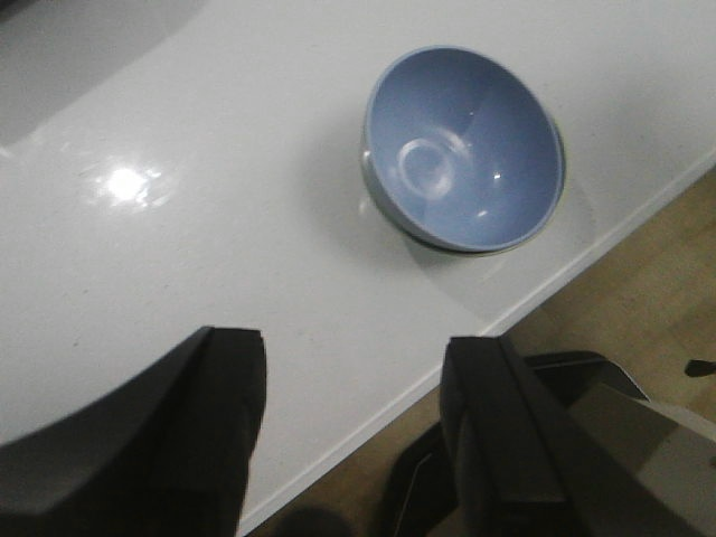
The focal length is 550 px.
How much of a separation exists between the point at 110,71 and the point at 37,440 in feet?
1.40

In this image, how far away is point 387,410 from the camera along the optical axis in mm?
367

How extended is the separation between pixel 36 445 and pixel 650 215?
1.396ft

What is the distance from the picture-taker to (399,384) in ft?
1.22

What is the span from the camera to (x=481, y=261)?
397 millimetres

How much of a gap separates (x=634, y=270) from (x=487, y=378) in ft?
4.18

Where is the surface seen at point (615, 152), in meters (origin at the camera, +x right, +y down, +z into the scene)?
(0.195, -0.069, 0.420)

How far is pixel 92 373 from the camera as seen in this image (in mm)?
374

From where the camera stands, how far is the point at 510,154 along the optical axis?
0.39 meters

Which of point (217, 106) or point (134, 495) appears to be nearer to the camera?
point (134, 495)

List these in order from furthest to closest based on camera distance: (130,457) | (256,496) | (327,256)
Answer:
(327,256)
(256,496)
(130,457)

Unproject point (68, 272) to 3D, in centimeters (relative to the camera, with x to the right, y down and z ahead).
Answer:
(-20.5, 2.0, 39.2)

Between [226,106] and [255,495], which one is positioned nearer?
[255,495]

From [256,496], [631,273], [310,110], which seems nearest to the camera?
[256,496]

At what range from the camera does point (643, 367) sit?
1.17 m

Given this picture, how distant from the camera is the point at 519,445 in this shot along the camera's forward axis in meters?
0.08

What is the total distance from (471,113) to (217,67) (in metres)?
0.20

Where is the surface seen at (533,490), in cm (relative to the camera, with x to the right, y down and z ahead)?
(2.3, 3.3, 7.4)

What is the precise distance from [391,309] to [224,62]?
238mm

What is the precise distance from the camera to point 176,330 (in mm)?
382

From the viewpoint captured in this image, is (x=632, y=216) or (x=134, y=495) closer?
(x=134, y=495)

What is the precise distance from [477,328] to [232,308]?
0.17 m

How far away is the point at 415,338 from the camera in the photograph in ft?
1.25
